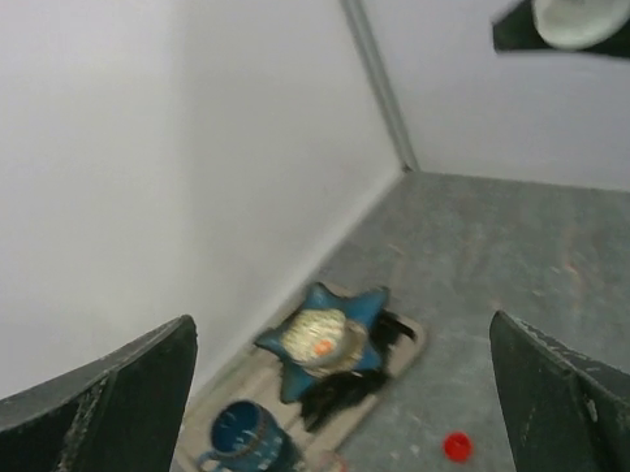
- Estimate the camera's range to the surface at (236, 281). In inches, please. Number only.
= 32.8
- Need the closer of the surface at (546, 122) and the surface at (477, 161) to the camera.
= surface at (546, 122)
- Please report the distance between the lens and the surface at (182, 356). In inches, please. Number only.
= 5.4
